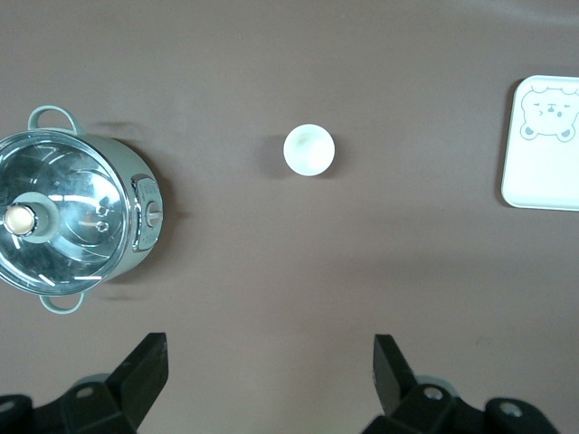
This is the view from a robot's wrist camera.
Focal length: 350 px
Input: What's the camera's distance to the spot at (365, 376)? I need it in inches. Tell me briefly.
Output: The camera is separated from the spot at (365, 376) by 26.1 inches.
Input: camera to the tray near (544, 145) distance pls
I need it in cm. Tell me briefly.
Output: The tray near (544, 145) has a depth from the camera of 60.0 centimeters.
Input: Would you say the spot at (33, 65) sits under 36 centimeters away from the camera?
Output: Nope
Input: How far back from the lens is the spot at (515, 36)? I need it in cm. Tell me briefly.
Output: The distance between the lens and the spot at (515, 36) is 58.2 centimeters.
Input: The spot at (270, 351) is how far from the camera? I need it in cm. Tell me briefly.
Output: From the viewpoint of this photo, the spot at (270, 351) is 66.2 centimeters away.
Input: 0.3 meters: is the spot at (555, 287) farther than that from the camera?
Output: Yep
